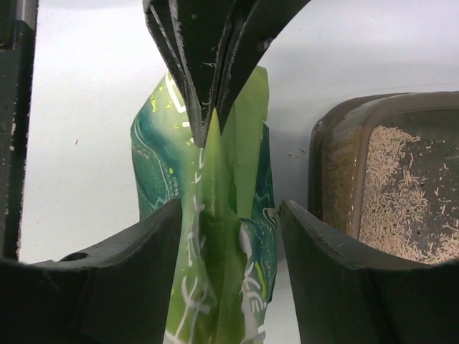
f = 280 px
Which image half, left or right, should the arm drop a lid in so it is on the other side from the part of the litter box at (x=384, y=152)?
Answer:
left
If x were measured rightward from the left edge, which of the litter box at (x=384, y=152) and the image centre would have the higher x, the centre or the object?
Answer:
the object
